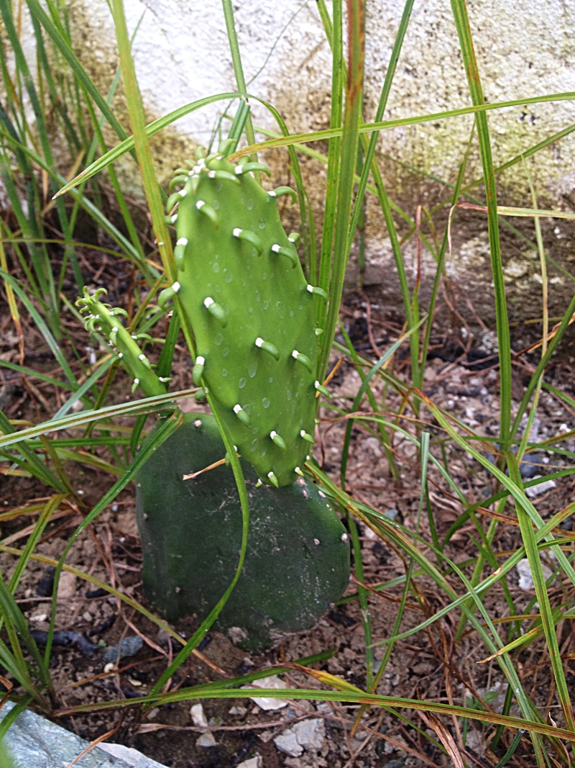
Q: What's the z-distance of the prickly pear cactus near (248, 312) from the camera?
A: 40.5 centimeters or so.
